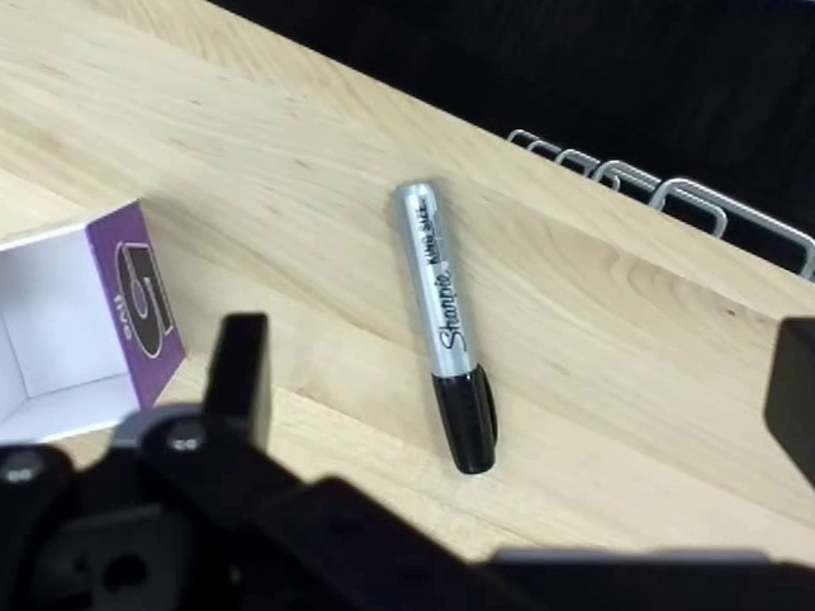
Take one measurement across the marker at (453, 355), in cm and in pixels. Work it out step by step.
True size ~ 13.7 cm
Endpoints: (410, 183), (482, 471)
Size in the image = sqrt((482 - 410)**2 + (471 - 183)**2) = 297 px
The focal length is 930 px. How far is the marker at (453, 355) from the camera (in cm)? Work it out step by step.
Distance from the camera = focal length * true size / size in the image = 930 * 13.7 / 297 = 42.9 cm
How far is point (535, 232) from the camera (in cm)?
43.2
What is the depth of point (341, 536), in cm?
9.0
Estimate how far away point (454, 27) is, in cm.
127.3
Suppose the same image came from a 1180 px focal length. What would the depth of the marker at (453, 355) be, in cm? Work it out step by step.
Distance from the camera = focal length * true size / size in the image = 1180 * 13.7 / 297 = 54.4 cm
